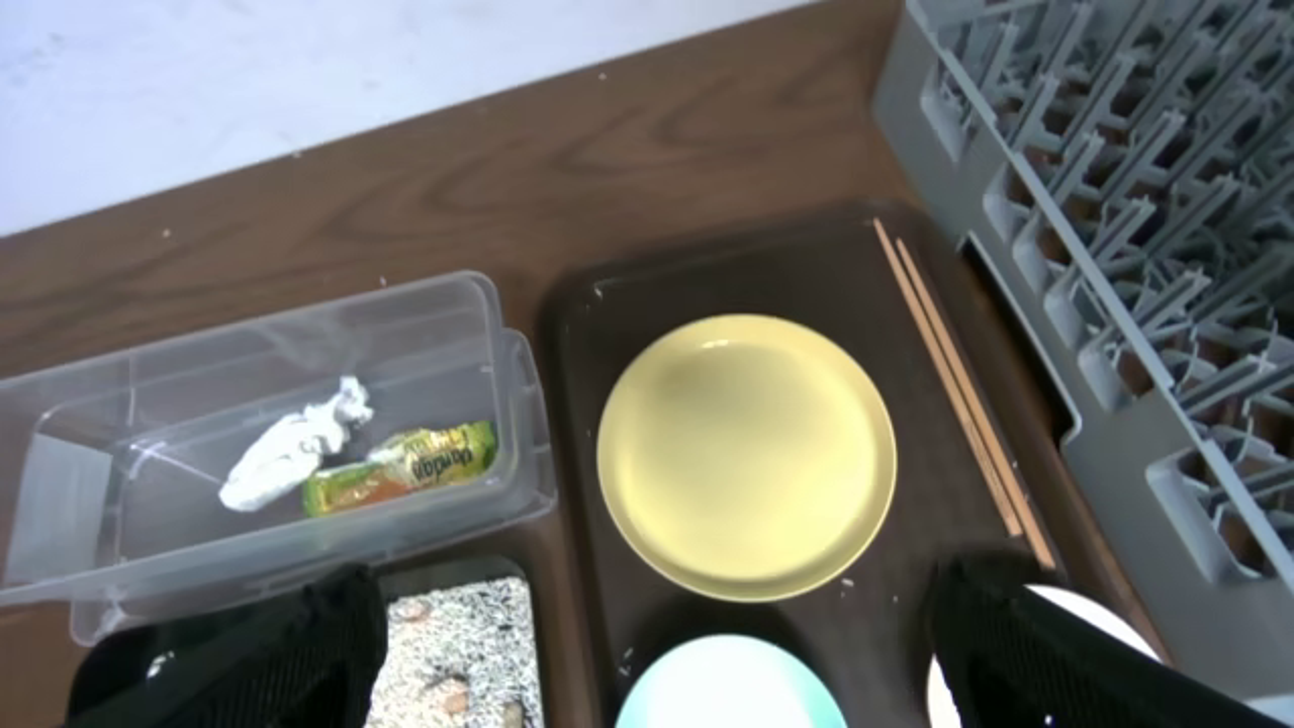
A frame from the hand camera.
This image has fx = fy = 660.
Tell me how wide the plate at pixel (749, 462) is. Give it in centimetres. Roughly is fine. Best guess: 18cm.
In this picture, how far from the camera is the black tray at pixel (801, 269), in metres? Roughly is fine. 0.48m or so.
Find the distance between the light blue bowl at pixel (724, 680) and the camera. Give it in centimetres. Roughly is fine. Looks like 35cm.
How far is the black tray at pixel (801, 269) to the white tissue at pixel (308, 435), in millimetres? The distance is about 355mm.
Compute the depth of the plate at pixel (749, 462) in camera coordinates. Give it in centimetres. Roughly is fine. Its depth is about 42cm.
